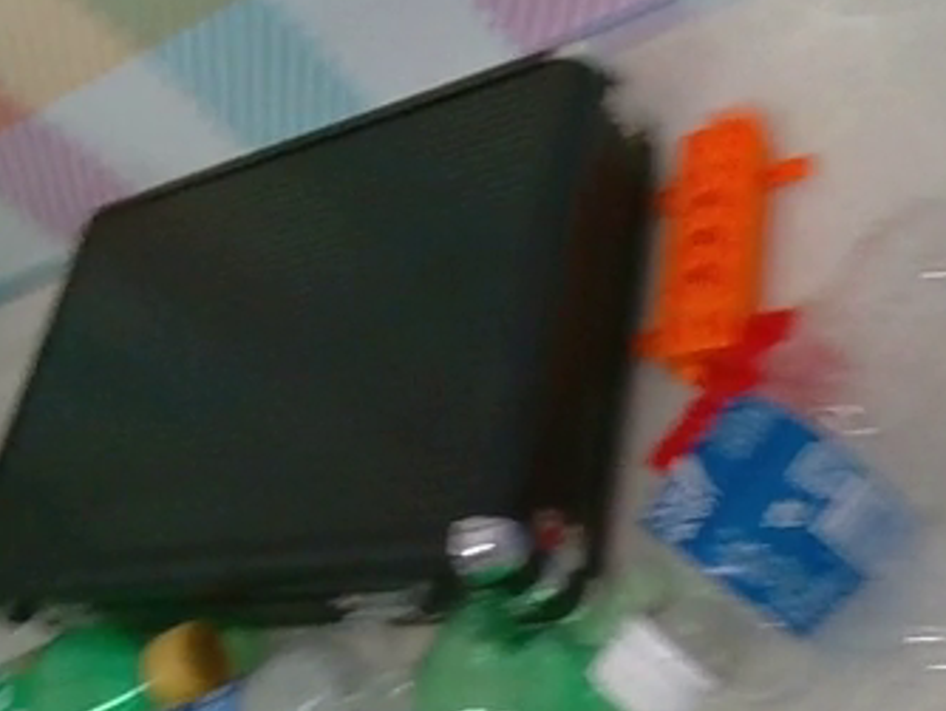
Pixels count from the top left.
Which has the lower depth value, the blue label seen at (768, 502) or the black case? Answer: blue label
How much is the width of the blue label seen at (768, 502)? Measure in inches. Answer: 2.2
Report the point-to-point distance between the blue label seen at (768, 502) and the black case seen at (341, 341). Measure in inches. Answer: 7.3
